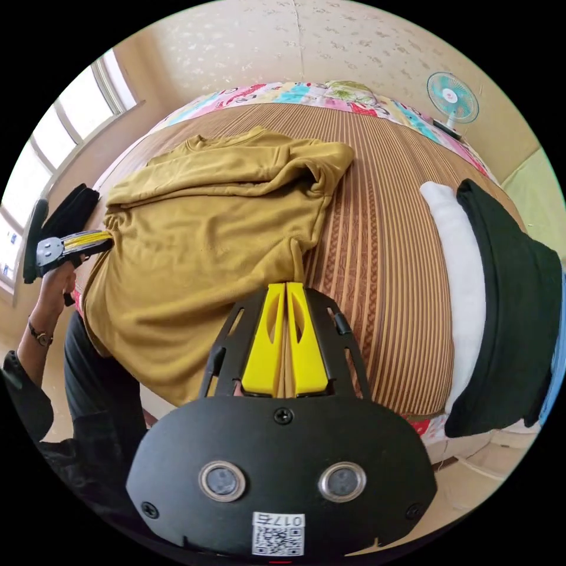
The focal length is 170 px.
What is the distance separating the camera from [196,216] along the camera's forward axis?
19.5 cm

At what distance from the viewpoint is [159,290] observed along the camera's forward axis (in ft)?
0.540

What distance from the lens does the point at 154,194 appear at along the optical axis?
21.9cm

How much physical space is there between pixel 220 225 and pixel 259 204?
0.185 feet

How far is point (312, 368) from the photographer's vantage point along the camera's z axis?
0.066 meters

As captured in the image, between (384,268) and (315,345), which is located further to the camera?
(384,268)

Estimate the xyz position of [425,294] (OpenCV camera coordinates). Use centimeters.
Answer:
(16.8, 0.6, 15.3)

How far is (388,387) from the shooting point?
5.00 inches

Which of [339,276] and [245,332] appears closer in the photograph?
[245,332]

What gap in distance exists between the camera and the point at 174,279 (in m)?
0.170

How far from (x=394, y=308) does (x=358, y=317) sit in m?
0.043

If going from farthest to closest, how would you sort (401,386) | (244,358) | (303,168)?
(303,168) → (401,386) → (244,358)

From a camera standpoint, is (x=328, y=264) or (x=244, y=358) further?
(x=328, y=264)

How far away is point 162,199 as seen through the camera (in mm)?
224

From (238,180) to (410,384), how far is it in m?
0.335

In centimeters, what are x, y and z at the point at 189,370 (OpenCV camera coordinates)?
(-9.2, 8.0, 13.7)

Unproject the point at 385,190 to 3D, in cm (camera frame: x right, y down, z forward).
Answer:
(16.1, -15.5, 20.4)

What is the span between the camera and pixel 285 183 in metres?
0.192

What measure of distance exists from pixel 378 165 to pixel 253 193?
237 mm

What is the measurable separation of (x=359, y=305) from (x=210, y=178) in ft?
0.893

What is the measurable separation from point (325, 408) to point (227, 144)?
1.500 ft

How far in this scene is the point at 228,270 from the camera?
16.7 centimetres

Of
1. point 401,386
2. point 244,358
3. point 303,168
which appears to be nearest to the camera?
point 244,358
